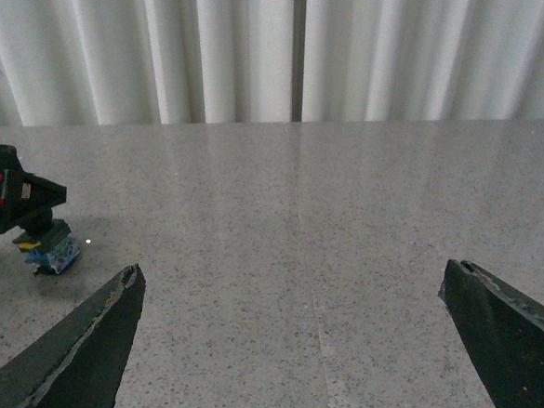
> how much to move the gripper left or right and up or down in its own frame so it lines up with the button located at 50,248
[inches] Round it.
left 7 in, down 5 in
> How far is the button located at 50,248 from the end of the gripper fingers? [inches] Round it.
11 in
